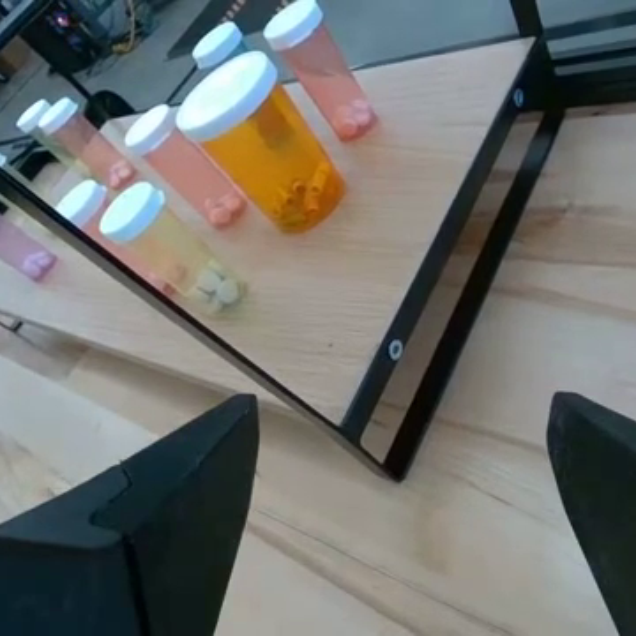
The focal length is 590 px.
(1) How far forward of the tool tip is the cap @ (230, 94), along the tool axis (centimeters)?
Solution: 12 centimeters
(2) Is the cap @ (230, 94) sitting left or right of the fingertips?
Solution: left
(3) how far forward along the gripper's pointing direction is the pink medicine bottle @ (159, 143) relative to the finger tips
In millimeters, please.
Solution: 149 millimeters
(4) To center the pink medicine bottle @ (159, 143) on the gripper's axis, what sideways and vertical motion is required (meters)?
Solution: left by 0.09 meters, up by 0.04 meters
